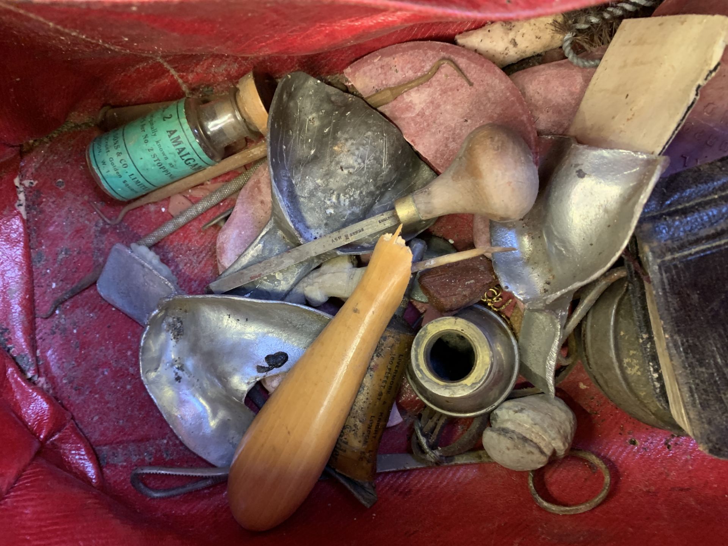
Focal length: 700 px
If I drew a straight line from the silver metal scoop seen at 569,239 to the brass ring seen at 583,504, how long would it be, in centimetres? Round it. 10
Length of the straight line joining the wooden handled tool seen at 458,188 and the orange wooden handle seen at 315,399, in centimetres? Round it. 9
i need the depth for point 222,134
I need it in centimetres. Round it. 28
